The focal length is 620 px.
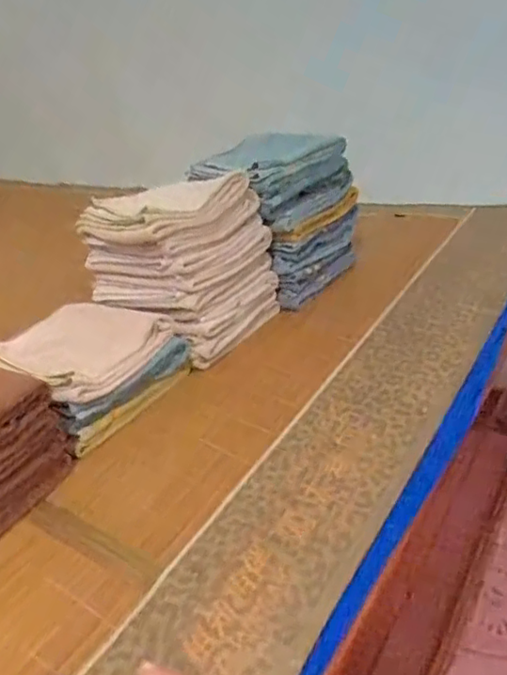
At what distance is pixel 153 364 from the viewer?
0.693 meters

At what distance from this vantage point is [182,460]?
0.616m

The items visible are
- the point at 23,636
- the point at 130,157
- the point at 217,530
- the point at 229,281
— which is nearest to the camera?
the point at 23,636

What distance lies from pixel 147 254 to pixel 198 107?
39.1 centimetres

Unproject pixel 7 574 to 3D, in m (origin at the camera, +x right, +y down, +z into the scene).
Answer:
(-0.196, 0.189, 0.502)

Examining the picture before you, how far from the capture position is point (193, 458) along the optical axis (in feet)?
2.031

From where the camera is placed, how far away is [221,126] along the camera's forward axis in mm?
1010

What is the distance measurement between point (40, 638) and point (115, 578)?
0.223ft

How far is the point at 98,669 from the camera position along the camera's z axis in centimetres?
44.2

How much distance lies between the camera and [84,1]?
1.103m

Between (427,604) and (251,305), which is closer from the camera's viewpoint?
(251,305)

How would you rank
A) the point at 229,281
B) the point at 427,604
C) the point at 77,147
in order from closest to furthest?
1. the point at 229,281
2. the point at 427,604
3. the point at 77,147

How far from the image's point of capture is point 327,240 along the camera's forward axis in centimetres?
85.9

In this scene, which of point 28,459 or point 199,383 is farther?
point 199,383

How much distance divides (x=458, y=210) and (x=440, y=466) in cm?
60.3

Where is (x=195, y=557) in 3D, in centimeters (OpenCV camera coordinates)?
(-4.8, 17.9, 51.3)

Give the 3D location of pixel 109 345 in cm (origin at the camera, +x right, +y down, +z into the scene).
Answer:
(-16.0, 0.9, 69.2)

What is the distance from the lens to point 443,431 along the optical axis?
62.6cm

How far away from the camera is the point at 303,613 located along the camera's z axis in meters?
0.473

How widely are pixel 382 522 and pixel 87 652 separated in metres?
0.255

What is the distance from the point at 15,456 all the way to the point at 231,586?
0.219m

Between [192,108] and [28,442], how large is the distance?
0.668m

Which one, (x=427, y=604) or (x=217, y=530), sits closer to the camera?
(x=217, y=530)
